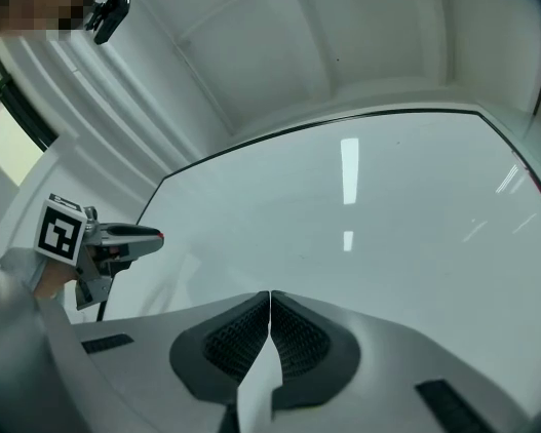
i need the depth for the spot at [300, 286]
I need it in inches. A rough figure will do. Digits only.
7
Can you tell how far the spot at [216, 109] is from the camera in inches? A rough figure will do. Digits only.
64
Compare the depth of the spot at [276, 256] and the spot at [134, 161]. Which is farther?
spot at [134, 161]
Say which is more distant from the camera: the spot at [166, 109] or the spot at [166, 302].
spot at [166, 109]
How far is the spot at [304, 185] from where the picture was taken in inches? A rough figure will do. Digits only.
11
